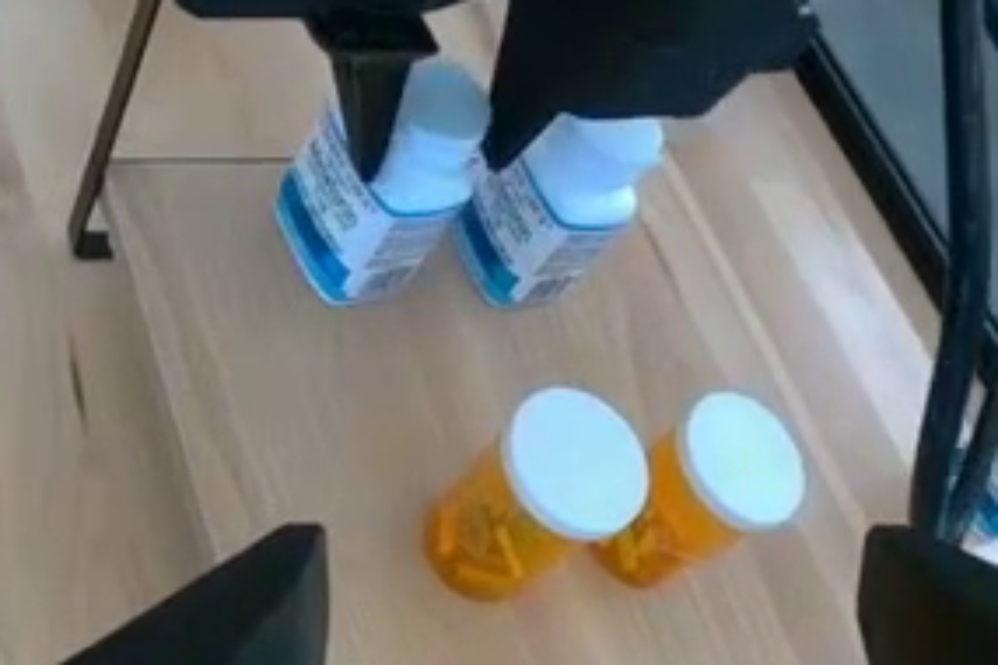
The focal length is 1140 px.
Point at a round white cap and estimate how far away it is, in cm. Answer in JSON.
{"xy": [572, 453], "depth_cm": 32.0}
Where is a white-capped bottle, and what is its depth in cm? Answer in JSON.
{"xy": [551, 208], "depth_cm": 38.6}
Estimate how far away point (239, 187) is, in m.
0.395
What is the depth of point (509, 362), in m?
0.415
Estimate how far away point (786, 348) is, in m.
0.569
